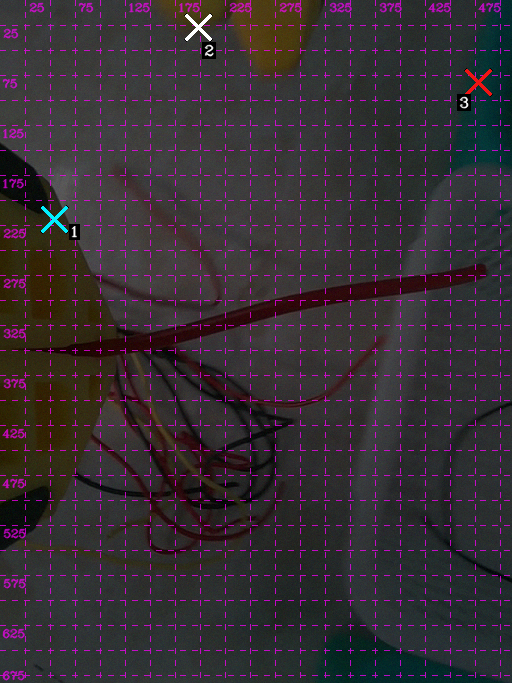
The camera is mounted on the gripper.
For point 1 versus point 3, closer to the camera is point 1.
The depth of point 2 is 10.3 cm.
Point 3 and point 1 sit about 38.0 cm from each other.
